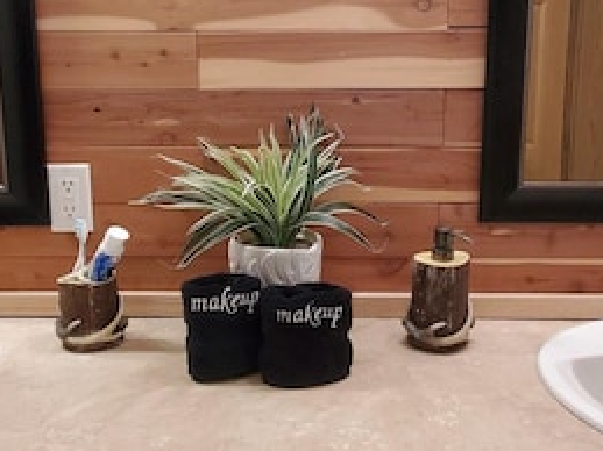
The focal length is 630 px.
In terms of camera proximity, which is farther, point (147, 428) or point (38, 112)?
point (38, 112)

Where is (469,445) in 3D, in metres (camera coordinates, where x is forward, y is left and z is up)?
(0.74, -0.19, -0.25)

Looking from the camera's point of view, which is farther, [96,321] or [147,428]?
[96,321]

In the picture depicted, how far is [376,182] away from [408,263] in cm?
16

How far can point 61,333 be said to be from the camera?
98 cm

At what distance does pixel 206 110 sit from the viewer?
3.43 feet

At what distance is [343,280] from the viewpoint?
111cm

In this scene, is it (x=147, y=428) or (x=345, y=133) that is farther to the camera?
(x=345, y=133)

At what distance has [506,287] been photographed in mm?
1094

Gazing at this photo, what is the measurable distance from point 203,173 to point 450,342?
1.53 feet

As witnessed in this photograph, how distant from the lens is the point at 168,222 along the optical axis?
1097 mm

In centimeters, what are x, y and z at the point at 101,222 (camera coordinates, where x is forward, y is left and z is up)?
(110, 35, 1)

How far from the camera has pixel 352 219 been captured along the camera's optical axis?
1.10m

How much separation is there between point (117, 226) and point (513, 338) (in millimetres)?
681

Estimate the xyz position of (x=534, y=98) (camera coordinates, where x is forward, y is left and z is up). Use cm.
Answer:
(101, -38, 21)

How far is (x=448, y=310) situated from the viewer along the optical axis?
947 mm

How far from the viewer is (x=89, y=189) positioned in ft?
3.53

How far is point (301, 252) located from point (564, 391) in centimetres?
40

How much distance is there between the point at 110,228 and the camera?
1.02 meters

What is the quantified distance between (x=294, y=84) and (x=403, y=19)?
0.68 feet

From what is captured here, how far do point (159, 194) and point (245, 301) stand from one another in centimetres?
24
